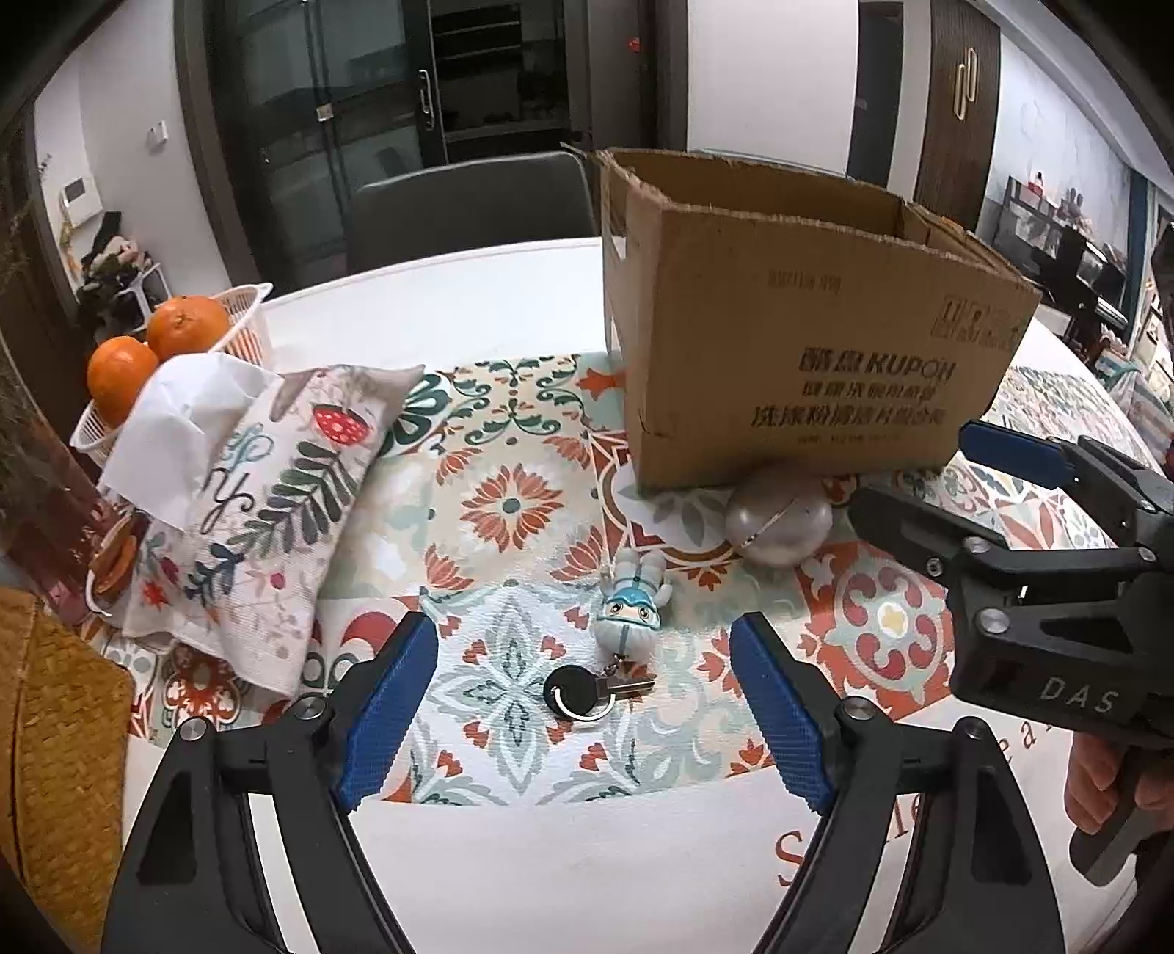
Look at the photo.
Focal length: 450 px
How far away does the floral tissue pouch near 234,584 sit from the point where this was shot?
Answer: ~14.6 cm
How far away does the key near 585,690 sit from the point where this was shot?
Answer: ~16.6 cm
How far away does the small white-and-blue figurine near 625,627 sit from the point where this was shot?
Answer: ~16.3 cm
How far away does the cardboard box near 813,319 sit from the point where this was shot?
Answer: ~15.1 cm
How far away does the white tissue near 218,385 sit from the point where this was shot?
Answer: ~17.2 cm
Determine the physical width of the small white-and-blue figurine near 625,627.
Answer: ~2.3 cm
